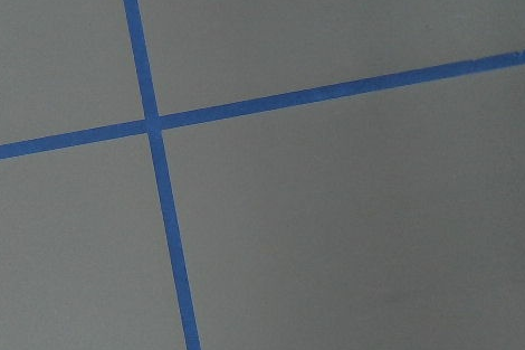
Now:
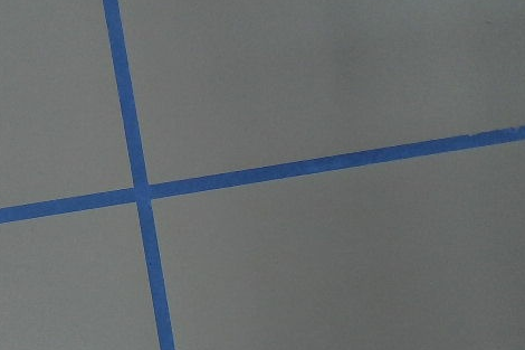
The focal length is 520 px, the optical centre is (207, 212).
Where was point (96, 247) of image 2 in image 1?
[110, 177]
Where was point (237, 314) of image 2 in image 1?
[247, 241]
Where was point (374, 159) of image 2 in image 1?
[379, 86]
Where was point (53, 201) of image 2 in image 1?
[68, 134]
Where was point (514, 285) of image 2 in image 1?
[524, 209]
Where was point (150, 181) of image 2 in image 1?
[160, 112]
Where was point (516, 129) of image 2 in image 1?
[522, 53]
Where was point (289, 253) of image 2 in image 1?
[297, 180]
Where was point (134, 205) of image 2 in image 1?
[145, 136]
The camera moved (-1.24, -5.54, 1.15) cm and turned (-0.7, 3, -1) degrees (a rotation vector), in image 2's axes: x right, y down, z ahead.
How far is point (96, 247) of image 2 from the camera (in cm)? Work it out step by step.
Same point in image 1: (110, 177)
Lens distortion: small
With the camera's turn undone = (110, 177) rotated by (0.7, -3, 1) degrees = (82, 168)
Shift in y = 168 - 247 = -79 px
Pixels from centre = 168 - 212 = -44 px
Depth = (focal length · move down - pixels from centre · move ahead) / shift = (520 · (-5.54) - (-44) · 1.15) / (-79) = (-2880.8 - (-50.6)) / (-79) = -2830.2 / (-79) = 35.8 cm
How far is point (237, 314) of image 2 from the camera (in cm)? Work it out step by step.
Same point in image 1: (247, 241)
Lens distortion: small
With the camera's turn undone = (247, 241) rotated by (0.7, -3, 1) degrees = (219, 235)
Shift in y = 235 - 314 = -79 px
Pixels from centre = 235 - 212 = 23 px
Depth = (focal length · move down - pixels from centre · move ahead) / shift = (520 · (-5.54) - 23 · 1.15) / (-79) = (-2880.8 - 26.45) / (-79) = -2907.25 / (-79) = 36.8 cm
